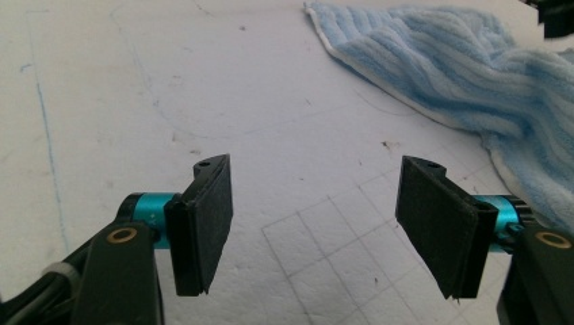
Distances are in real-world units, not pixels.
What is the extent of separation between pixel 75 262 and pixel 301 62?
203 mm

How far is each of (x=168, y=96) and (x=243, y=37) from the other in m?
0.095

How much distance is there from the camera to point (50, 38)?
7.57 inches

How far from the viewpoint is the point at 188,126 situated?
0.541 ft

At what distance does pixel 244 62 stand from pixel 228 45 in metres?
0.026

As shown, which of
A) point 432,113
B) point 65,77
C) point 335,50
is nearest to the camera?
point 65,77

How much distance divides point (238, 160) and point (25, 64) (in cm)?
14.2

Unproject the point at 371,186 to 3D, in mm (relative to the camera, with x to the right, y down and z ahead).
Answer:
(46, 13, 162)

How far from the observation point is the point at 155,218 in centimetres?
7.4

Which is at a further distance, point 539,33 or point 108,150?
point 539,33

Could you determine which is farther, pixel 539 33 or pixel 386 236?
pixel 539 33

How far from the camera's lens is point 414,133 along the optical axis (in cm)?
20.0

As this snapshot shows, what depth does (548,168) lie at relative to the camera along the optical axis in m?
0.186

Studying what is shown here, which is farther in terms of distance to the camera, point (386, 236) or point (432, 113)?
point (432, 113)

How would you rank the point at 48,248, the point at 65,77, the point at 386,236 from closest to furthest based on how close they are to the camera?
1. the point at 48,248
2. the point at 386,236
3. the point at 65,77

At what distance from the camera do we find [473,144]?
8.07 inches

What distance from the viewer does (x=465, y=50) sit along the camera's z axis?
0.685 feet

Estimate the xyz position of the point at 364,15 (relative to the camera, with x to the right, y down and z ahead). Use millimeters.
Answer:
(82, -155, 307)

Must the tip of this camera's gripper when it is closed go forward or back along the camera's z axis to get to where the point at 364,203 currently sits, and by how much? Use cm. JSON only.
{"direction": "forward", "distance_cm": 3.9}

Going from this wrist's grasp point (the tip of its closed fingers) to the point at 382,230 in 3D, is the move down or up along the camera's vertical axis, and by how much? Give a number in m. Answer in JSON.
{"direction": "down", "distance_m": 0.026}

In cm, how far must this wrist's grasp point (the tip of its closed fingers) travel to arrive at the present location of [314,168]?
4.9

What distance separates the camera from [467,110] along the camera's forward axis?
0.703 ft

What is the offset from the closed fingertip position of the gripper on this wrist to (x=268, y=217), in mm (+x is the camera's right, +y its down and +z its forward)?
(-18, 18, 23)

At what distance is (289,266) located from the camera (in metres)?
0.124

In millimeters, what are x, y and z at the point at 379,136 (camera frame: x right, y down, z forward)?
(60, -17, 190)

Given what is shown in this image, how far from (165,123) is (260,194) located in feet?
0.223

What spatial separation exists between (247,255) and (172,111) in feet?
0.315
